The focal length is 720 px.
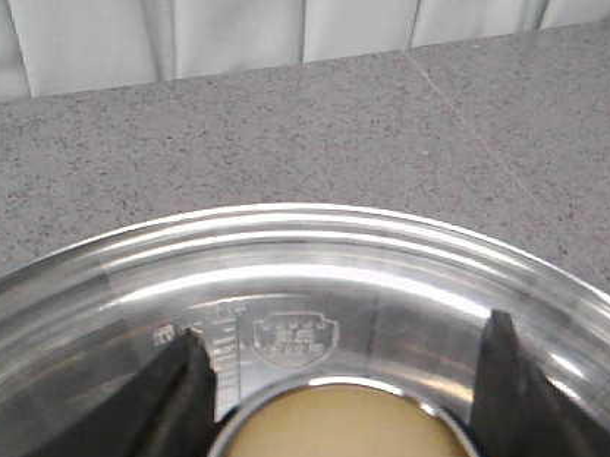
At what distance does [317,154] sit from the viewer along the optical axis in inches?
18.37

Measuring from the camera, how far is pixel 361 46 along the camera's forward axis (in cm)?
56.0

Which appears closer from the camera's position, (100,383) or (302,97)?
(100,383)

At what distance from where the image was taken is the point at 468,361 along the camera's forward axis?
0.676ft

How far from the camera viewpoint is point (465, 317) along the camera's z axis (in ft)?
0.673

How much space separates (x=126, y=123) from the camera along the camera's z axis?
478 mm

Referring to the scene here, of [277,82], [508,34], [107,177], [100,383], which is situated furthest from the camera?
[508,34]

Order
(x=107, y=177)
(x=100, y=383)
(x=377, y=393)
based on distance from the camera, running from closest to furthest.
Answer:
(x=377, y=393) < (x=100, y=383) < (x=107, y=177)

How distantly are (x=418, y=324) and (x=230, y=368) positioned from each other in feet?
0.189

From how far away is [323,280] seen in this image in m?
0.216

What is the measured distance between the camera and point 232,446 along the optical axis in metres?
0.102

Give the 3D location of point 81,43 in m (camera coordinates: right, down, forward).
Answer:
(-0.142, -0.119, 0.476)

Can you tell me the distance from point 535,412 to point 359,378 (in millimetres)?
27

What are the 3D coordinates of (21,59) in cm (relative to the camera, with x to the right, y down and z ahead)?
(-17.8, -10.7, 47.3)

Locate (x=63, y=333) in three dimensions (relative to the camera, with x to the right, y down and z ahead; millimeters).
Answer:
(-63, 28, 195)

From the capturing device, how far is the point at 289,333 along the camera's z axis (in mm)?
220

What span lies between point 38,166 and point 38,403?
27.8cm

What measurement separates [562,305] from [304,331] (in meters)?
0.077

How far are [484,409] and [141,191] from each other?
0.342 metres

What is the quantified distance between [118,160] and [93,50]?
0.277 feet

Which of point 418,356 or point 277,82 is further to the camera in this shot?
point 277,82

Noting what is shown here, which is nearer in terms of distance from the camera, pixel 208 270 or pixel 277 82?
pixel 208 270

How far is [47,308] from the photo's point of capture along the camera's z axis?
193mm
